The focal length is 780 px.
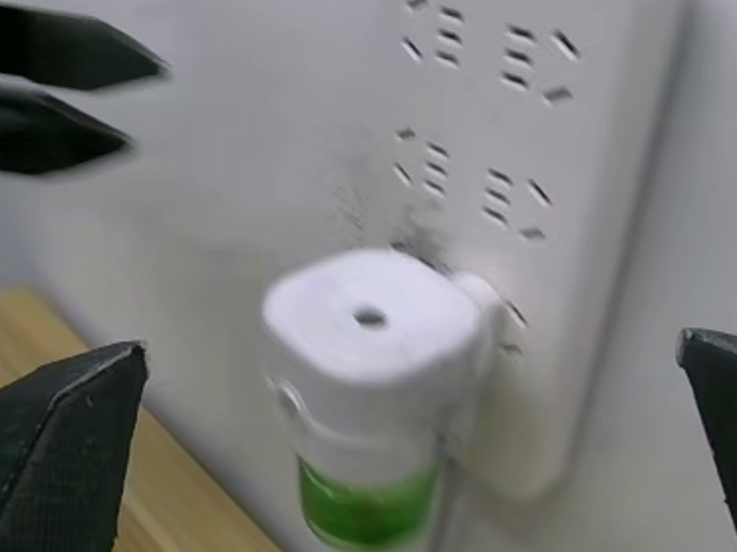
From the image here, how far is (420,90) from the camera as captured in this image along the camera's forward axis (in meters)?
0.24

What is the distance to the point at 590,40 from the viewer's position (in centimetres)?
18.8

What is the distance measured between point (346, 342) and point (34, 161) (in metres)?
0.12

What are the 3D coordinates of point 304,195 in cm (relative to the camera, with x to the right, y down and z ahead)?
(-2.9, -3.5, 34.6)

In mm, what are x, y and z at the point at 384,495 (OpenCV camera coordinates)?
(5, 70, 245)

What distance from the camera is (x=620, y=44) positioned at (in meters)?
0.18

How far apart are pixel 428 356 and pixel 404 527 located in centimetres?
8.0

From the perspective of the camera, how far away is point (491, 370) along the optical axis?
10.06 inches

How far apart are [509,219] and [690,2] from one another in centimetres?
7.3

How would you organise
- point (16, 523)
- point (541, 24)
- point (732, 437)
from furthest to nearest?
point (541, 24)
point (732, 437)
point (16, 523)

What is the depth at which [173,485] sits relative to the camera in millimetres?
461

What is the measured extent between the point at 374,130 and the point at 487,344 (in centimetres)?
8.0

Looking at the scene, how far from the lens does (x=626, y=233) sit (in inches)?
8.61

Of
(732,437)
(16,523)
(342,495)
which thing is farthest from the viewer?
(342,495)

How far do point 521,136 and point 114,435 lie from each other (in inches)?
6.08

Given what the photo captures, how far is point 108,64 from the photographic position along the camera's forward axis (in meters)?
0.29

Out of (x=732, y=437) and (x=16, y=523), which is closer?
(x=16, y=523)

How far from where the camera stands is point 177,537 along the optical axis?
1.405 feet

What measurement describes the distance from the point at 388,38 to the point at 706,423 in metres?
0.17

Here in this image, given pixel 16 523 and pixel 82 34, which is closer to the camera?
pixel 16 523

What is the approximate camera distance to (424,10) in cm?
22.6

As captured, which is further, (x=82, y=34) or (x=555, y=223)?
(x=82, y=34)

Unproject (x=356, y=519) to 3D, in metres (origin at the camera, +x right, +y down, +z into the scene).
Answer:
(-0.004, 0.080, 0.253)
